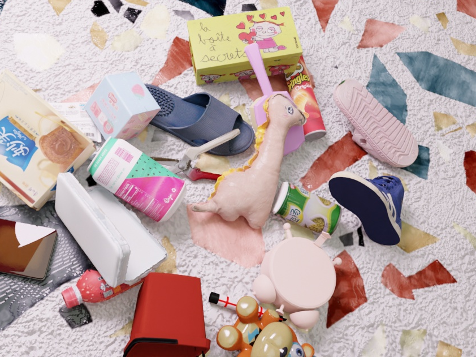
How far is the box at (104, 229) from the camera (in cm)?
84.1
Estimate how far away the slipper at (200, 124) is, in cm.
101.4
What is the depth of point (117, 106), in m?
0.922
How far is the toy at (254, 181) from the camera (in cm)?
97.7
